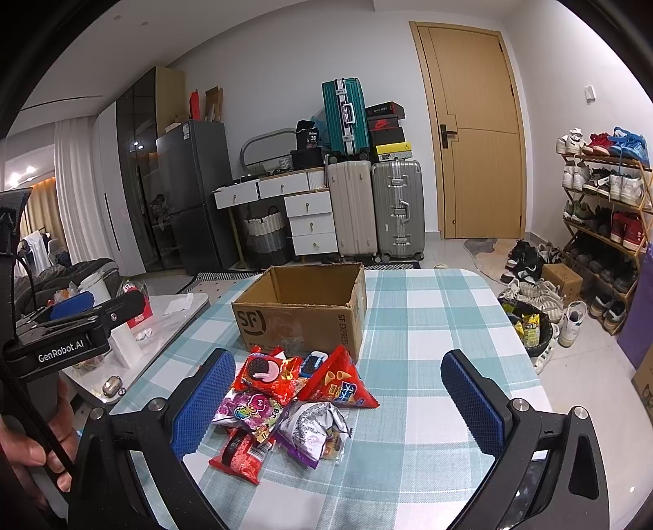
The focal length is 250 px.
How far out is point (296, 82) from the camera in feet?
6.32

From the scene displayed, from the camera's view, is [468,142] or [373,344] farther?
[468,142]

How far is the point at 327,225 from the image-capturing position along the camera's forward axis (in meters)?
2.06

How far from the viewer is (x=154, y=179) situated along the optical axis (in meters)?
2.14

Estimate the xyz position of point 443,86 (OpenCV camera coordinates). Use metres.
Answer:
(1.049, -1.930, 1.743)

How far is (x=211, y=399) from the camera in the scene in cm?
8.0

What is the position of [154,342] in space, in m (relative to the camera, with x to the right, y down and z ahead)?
(-0.690, 0.231, 0.746)

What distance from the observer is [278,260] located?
2.31 metres

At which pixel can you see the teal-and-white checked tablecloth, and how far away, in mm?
[429,318], 509 mm

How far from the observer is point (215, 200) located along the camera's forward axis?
2.09 meters

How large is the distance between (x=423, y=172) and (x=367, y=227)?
0.88 meters

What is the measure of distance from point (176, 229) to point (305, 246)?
151.2 cm

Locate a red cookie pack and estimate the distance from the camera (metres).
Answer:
(265, 373), 0.326 metres

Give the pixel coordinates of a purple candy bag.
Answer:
[247,410]

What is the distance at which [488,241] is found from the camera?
2.24 metres

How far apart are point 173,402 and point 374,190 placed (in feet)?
6.56

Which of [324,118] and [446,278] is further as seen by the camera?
[324,118]

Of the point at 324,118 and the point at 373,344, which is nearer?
the point at 373,344

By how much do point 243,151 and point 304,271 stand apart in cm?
240.6

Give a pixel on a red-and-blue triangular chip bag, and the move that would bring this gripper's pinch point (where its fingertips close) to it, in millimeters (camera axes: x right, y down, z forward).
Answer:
[340, 381], offset (5, 108, 212)

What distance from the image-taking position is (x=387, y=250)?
6.727 feet
